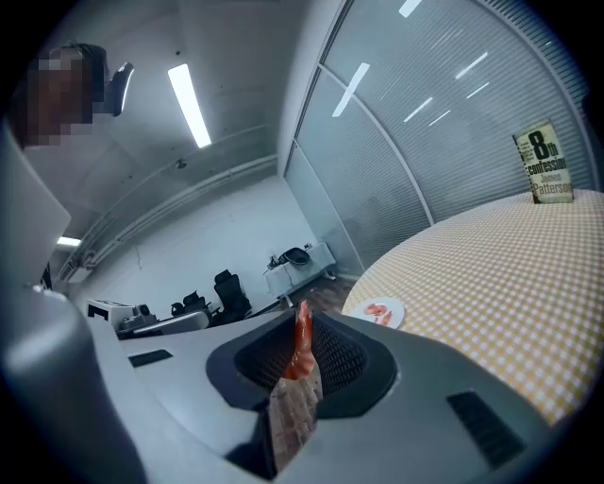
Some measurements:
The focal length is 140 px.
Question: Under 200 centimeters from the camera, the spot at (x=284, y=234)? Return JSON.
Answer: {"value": false}

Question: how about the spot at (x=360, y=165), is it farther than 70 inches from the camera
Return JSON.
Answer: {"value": false}

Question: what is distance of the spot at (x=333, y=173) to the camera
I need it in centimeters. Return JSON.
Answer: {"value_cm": 154.6}

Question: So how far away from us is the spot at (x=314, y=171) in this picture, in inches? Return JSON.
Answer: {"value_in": 72.9}

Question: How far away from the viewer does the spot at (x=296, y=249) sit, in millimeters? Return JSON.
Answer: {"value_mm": 2441}

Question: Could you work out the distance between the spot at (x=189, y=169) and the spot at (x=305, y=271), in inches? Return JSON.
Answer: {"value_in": 120.5}

